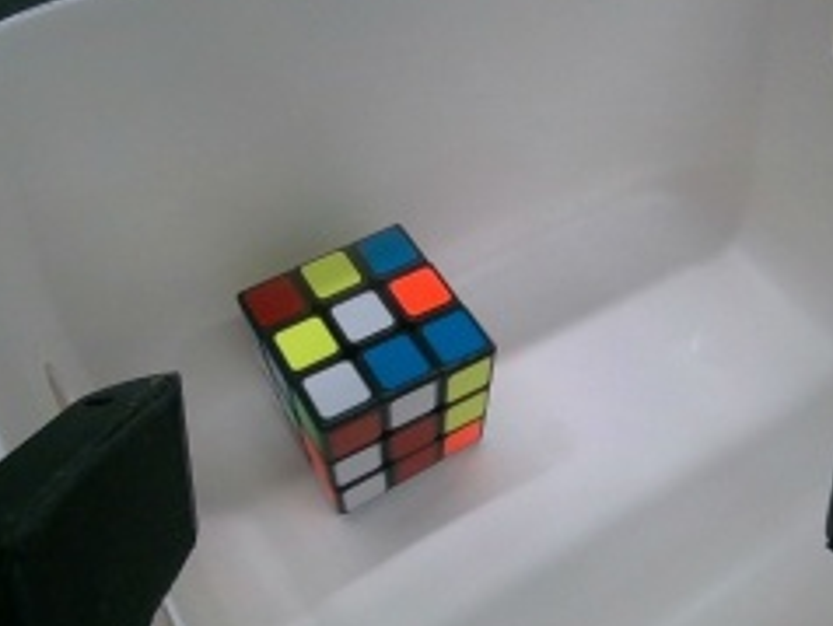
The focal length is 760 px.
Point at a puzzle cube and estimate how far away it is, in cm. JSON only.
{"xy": [376, 344], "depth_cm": 21.5}
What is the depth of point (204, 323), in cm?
24.0
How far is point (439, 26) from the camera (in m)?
0.212
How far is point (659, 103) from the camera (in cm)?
28.4
